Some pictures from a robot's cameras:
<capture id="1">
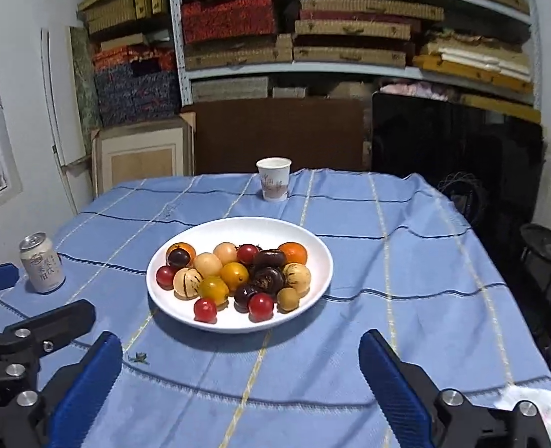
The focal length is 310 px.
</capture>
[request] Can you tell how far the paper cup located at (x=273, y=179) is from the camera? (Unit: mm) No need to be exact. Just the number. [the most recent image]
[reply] 655
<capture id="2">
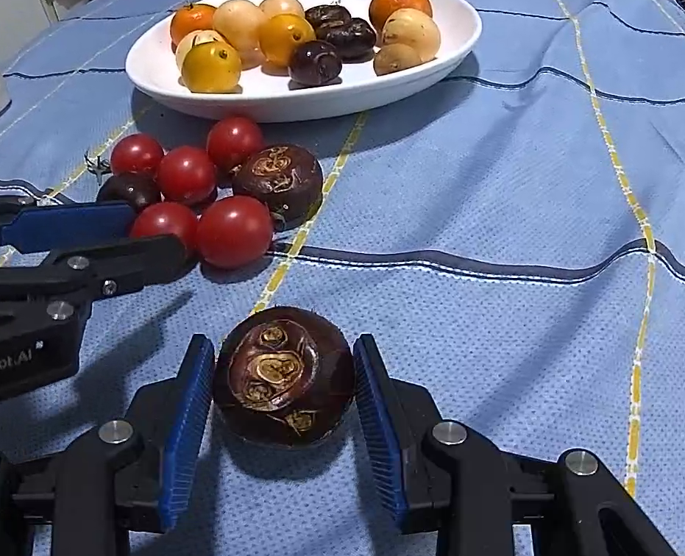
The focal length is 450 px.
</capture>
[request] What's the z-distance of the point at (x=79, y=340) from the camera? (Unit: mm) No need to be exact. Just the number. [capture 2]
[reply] 98
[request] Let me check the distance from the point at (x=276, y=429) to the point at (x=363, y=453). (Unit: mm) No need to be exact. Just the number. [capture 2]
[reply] 37
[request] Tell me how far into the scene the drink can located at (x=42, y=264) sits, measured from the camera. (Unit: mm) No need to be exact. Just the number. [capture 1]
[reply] 388
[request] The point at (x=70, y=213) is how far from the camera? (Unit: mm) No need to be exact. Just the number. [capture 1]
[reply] 1490
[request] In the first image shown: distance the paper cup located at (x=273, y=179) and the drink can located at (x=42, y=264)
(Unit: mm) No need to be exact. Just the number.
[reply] 479
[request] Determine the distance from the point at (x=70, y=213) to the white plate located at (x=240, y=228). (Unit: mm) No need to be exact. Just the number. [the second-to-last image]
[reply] 1471
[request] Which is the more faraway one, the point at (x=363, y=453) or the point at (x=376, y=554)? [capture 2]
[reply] point at (x=363, y=453)
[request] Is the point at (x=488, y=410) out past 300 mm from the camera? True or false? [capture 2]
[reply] False.
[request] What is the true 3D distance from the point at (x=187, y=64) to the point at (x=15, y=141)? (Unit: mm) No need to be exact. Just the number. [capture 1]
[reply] 956
